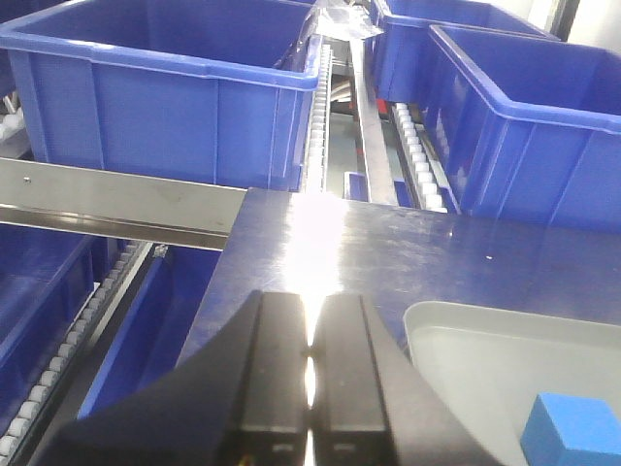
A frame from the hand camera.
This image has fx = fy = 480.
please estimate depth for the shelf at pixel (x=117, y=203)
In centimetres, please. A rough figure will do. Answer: About 61 centimetres.
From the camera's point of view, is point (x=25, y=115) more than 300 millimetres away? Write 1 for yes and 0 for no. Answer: 1
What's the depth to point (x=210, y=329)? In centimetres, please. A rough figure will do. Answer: That's 34 centimetres.
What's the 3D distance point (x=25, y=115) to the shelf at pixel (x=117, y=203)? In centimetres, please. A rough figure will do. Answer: ~14 centimetres
